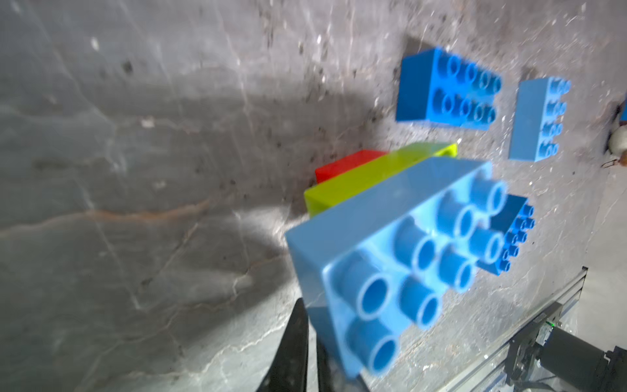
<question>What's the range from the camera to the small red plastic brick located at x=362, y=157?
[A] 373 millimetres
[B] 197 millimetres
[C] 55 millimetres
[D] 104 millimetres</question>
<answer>D</answer>
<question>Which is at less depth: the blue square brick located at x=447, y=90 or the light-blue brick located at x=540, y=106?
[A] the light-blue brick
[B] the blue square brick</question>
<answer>B</answer>
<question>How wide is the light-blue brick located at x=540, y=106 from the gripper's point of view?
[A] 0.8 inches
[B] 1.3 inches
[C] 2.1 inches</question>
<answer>B</answer>
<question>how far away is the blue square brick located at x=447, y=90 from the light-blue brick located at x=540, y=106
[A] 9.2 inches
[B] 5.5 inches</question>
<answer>B</answer>
